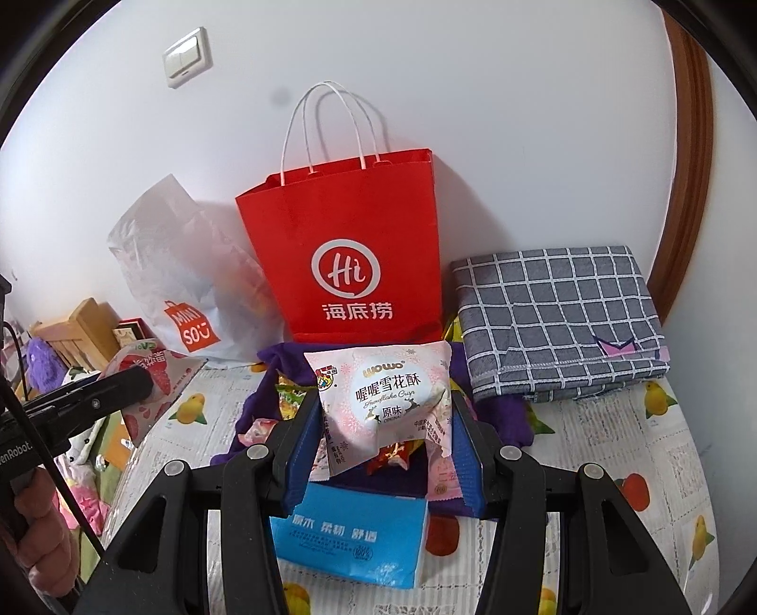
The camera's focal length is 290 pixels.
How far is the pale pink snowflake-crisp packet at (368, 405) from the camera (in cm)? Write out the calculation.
Physical size ≈ 4.8 cm
Opposite edges: (324, 413), (450, 393)
Size in pixels = √((450 − 324)² + (413 − 393)²) = 128 px
Depth = focal length × physical size / size in pixels = 290 × 4.8 / 128 = 10.9 cm
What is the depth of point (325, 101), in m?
0.295
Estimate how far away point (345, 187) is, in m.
0.276
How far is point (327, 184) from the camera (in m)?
0.275
